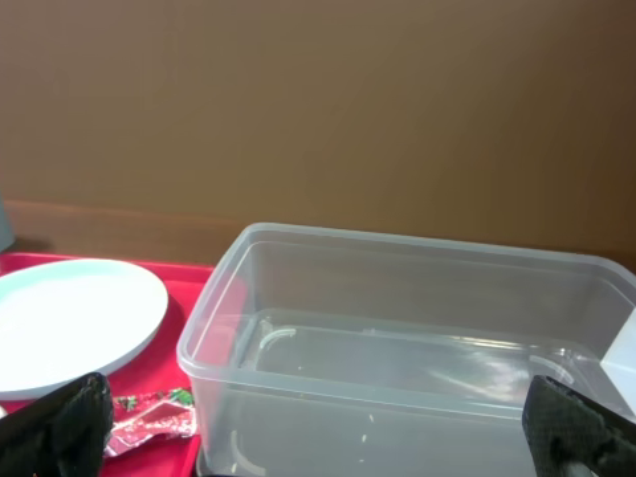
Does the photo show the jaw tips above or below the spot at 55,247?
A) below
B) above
A
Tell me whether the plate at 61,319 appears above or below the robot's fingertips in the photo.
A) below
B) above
B
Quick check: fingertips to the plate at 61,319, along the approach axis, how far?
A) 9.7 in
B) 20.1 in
A
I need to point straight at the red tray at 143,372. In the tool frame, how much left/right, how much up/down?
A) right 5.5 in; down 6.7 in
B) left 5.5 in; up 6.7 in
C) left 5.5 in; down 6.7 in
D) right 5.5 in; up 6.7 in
C
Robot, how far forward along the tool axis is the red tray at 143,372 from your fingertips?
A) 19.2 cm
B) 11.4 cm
A
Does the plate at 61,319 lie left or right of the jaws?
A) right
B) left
B
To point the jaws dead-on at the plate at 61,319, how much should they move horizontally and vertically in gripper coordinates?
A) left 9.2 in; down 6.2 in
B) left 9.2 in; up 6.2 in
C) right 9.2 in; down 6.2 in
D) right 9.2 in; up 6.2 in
A
